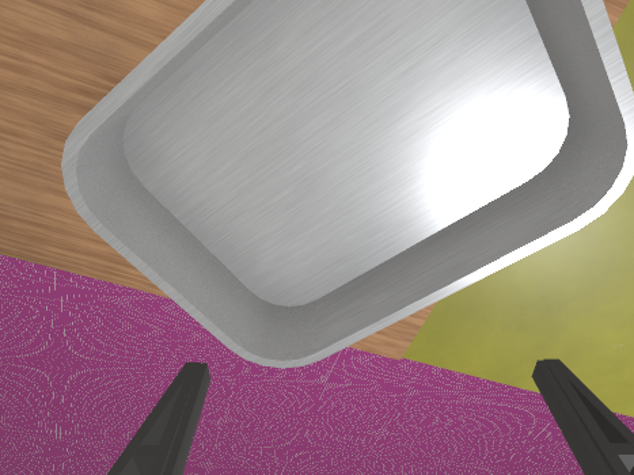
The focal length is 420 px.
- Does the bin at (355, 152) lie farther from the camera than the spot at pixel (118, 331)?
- No
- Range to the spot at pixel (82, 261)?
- That's 32.0 centimetres.
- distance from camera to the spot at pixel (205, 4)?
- About 17.8 centimetres.
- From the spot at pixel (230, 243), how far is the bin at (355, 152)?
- Somewhere around 11.2 centimetres.
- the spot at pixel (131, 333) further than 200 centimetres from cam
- No
